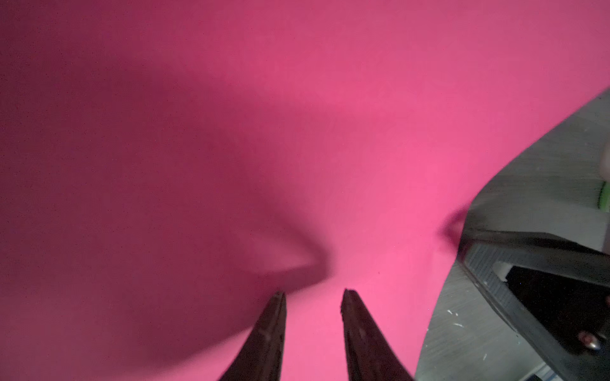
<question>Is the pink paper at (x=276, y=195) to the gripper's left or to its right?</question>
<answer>left</answer>
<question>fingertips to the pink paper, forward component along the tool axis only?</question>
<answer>Roughly 0.3 in.</answer>
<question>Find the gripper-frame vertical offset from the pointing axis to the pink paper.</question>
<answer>1.9 in up in the wrist view.</answer>
